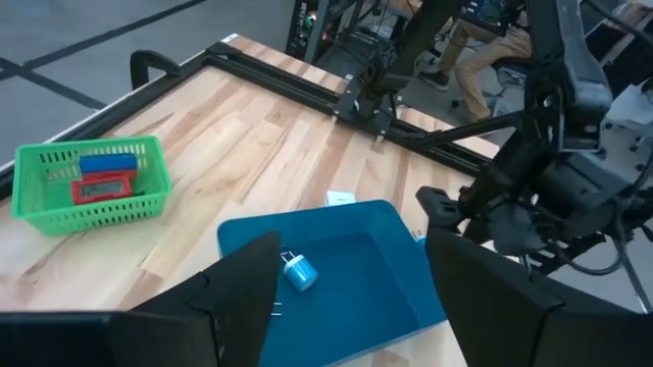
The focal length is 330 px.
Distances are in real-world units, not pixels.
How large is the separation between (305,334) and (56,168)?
385 millimetres

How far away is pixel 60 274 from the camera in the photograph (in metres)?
0.364

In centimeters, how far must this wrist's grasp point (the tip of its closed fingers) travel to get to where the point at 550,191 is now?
33.1

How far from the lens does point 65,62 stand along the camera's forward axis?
77.58 inches

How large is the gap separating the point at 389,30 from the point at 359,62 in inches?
22.59

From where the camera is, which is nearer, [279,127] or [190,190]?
[190,190]

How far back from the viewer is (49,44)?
204.8 cm

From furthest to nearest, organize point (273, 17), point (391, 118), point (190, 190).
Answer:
point (273, 17)
point (391, 118)
point (190, 190)

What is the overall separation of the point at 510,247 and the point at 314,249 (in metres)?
0.254

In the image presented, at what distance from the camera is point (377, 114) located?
72.5cm

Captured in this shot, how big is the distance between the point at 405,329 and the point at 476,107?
2452mm

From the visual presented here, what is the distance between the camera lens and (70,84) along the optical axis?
73.09 inches

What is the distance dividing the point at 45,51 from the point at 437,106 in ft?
9.138

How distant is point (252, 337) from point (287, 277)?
36.1 cm

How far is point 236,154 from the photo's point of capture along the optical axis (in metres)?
0.576

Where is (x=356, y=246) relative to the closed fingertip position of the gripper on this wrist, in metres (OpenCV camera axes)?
(0.033, 0.073, 0.399)

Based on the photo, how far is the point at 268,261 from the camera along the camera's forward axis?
0.294ft

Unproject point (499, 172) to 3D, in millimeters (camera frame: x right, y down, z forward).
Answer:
(207, -17, 398)

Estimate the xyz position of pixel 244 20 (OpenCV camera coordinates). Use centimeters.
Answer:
(-78.7, -155.0, 306.6)

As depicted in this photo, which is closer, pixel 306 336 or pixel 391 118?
pixel 306 336

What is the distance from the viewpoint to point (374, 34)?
301.0 cm

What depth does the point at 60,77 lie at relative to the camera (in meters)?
1.868

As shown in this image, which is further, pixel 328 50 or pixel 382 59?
pixel 328 50

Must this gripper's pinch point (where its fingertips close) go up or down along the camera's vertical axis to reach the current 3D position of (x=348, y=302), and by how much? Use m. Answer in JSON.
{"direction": "down", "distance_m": 0.136}

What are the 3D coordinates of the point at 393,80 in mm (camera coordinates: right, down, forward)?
(124, -204, 631)

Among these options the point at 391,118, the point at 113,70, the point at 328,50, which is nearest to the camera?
the point at 391,118

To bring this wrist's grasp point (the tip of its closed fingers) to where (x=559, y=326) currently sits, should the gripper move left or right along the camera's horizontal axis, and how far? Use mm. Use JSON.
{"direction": "right", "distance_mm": 28}
